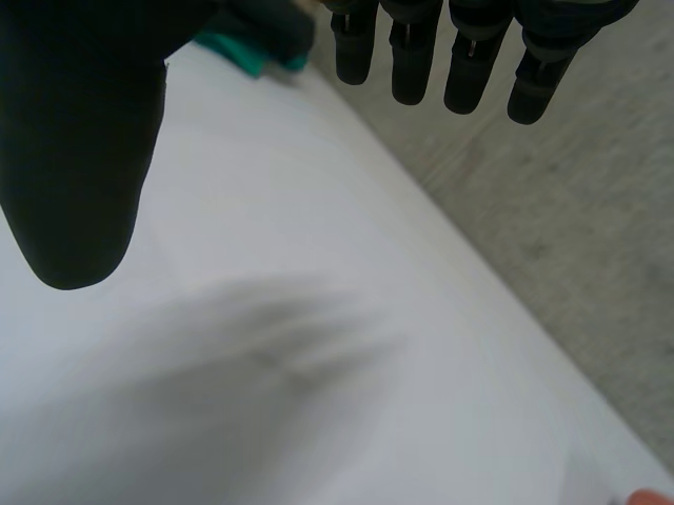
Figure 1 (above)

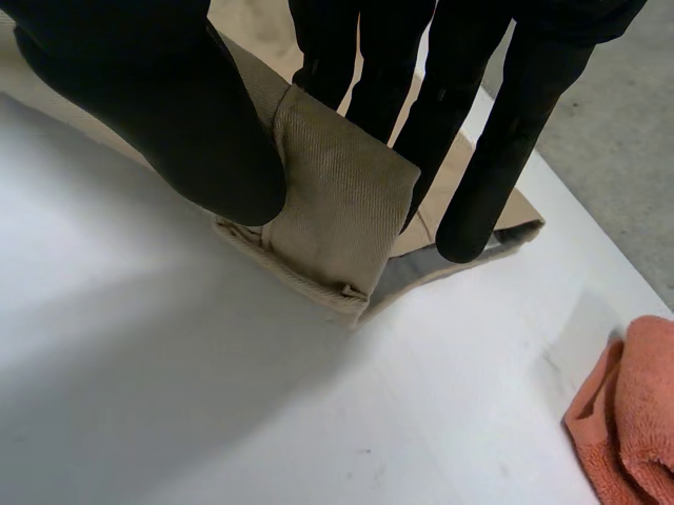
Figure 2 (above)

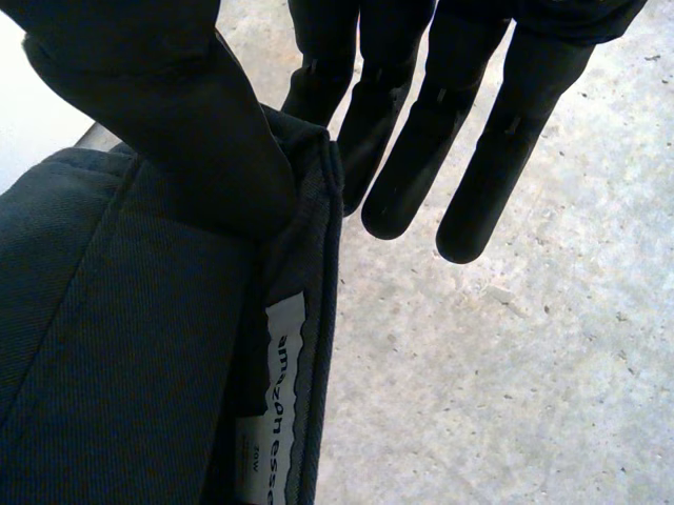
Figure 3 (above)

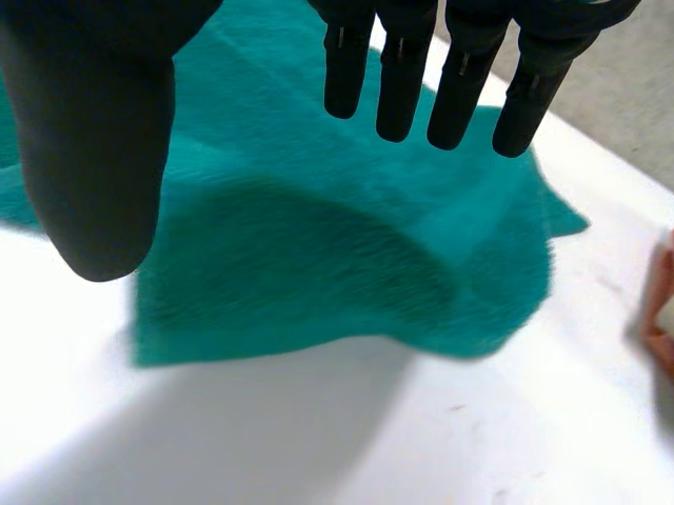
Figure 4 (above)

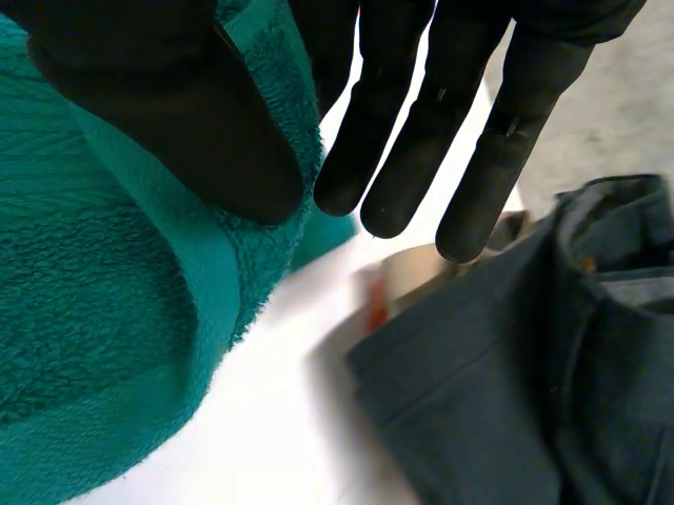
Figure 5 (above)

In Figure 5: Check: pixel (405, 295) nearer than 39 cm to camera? Yes.
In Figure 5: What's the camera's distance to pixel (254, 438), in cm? Approximately 17.8 cm.
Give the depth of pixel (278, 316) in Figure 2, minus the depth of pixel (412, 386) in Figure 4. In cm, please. 2.6 cm.
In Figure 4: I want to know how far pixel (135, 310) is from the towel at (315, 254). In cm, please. Approximately 8.6 cm.
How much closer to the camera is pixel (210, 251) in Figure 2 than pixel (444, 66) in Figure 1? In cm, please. 49.7 cm.
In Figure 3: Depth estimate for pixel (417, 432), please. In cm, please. Approximately 65.8 cm.
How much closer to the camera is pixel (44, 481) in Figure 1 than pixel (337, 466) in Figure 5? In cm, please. 6.9 cm.
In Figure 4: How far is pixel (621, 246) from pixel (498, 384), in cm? Approximately 24.3 cm.
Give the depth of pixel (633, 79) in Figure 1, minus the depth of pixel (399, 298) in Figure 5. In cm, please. 33.4 cm.
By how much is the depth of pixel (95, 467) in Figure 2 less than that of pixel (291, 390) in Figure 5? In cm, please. 6.7 cm.
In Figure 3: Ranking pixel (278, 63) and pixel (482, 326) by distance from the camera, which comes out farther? Pixel (278, 63).
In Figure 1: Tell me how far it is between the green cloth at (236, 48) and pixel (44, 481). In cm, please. Approximately 52.4 cm.
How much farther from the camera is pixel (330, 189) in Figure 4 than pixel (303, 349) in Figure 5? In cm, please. 3.6 cm.
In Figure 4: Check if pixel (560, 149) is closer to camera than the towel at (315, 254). No.
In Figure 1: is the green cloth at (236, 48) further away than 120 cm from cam No.
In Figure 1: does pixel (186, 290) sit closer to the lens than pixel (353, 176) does Yes.
